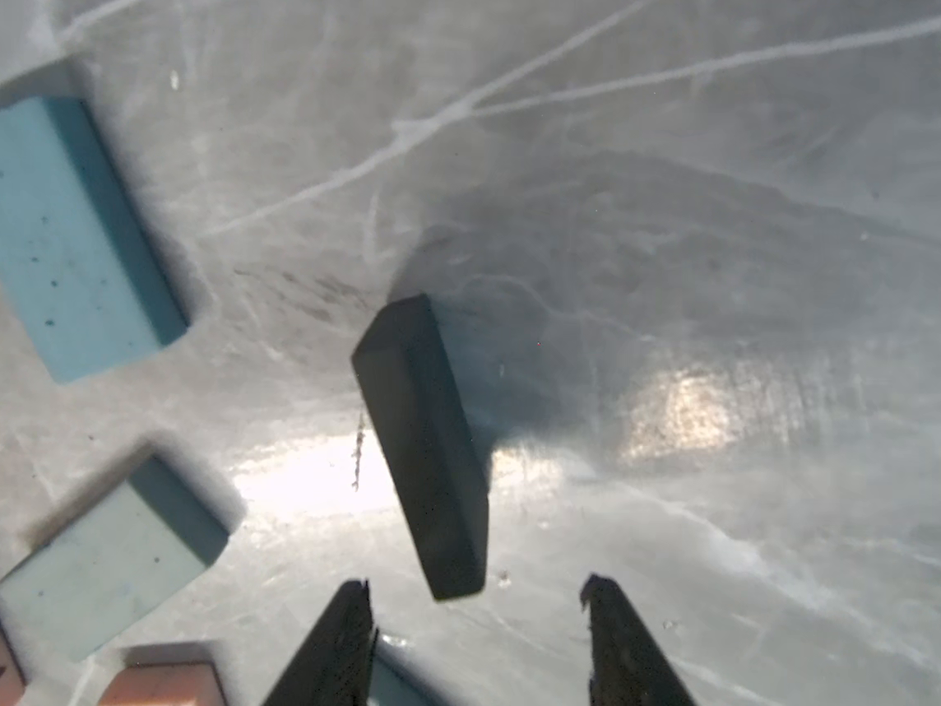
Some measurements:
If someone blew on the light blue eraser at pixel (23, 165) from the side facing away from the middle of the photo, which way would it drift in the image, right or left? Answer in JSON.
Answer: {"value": "right"}
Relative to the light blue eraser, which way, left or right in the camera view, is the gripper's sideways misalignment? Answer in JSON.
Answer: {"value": "right"}
